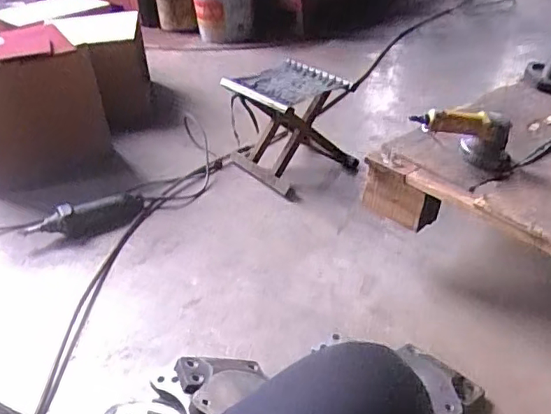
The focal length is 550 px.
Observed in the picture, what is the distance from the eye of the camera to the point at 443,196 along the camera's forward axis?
100.2 centimetres

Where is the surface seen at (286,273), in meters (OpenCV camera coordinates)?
(0.023, 0.139, 1.158)

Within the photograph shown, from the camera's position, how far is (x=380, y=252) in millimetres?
1204

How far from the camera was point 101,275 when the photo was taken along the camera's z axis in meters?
1.25

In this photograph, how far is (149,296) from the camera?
1.13 metres

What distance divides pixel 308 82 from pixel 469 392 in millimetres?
881

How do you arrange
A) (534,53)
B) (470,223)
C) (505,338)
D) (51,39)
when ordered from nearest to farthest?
1. (505,338)
2. (470,223)
3. (51,39)
4. (534,53)

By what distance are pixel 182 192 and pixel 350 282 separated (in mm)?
574

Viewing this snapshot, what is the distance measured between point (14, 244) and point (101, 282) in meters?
0.29

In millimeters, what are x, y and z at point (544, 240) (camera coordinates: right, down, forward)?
(420, 52, 867)

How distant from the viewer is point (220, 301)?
112.1cm

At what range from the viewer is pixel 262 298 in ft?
3.64

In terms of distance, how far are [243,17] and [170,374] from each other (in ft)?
7.26

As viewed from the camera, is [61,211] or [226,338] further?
[61,211]

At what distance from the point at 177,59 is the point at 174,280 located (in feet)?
4.74

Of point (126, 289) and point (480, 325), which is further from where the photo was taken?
point (126, 289)

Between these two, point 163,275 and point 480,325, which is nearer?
point 480,325

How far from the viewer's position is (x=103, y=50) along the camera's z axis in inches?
83.65

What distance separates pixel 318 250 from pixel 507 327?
402 millimetres

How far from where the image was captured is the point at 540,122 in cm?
126.8

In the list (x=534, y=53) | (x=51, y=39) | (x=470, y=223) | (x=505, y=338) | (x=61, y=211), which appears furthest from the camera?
(x=534, y=53)

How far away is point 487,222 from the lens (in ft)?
3.70

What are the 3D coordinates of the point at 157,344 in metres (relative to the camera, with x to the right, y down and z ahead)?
(-0.216, 0.252, 1.017)
